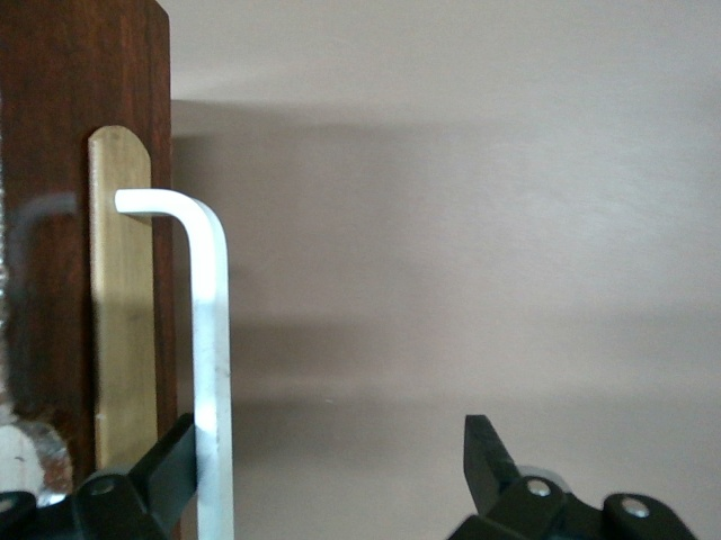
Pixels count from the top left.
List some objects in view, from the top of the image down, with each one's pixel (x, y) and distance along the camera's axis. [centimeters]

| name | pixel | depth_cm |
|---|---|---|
| dark wooden door | [70, 70] | 13.3 |
| white metal handle | [206, 237] | 13.6 |

